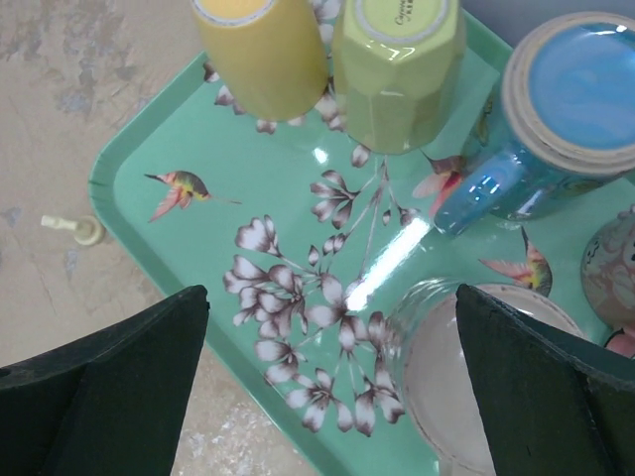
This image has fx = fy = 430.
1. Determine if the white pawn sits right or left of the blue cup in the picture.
left
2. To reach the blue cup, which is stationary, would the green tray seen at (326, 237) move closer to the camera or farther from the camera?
closer
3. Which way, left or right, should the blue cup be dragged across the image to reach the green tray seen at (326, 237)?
left
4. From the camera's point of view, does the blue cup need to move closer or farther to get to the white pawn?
farther
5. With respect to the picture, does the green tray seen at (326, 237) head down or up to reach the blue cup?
up
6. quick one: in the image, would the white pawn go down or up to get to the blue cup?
up
